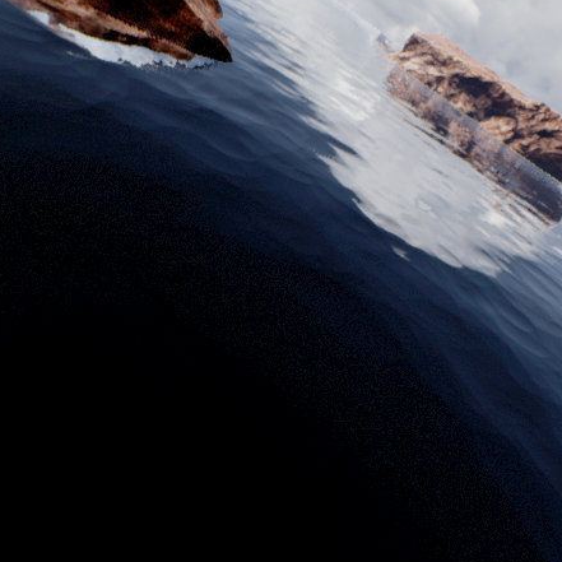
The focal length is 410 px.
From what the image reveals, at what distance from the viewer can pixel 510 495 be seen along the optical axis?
42.2 feet

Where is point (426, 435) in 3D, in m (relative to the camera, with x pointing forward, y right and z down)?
(13.05, 4.83, 5.09)

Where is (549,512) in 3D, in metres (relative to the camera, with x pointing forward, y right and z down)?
(13.16, 9.16, 7.87)

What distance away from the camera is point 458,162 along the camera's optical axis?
189 feet

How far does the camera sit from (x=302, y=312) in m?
14.7

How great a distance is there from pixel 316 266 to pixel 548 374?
47.3 ft

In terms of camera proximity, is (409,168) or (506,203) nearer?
(409,168)

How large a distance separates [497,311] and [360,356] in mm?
14029

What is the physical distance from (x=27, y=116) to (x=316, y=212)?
12895 millimetres

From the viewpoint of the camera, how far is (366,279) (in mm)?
18838

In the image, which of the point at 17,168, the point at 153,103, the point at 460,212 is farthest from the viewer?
the point at 460,212

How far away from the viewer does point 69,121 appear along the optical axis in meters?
16.4

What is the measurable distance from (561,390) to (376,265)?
1170 centimetres

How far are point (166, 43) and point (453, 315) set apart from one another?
1047 inches

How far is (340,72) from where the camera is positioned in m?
63.5

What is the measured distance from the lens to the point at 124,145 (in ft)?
55.9

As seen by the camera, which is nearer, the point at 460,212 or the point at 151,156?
the point at 151,156

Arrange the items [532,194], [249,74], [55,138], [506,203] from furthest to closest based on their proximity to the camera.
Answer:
[532,194] > [506,203] > [249,74] > [55,138]

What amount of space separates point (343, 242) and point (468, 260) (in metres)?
12.6

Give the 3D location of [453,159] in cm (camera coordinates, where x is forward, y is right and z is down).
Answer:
(5686, 2440, -1691)

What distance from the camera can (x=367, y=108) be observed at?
170 ft

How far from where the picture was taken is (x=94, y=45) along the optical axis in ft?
76.0
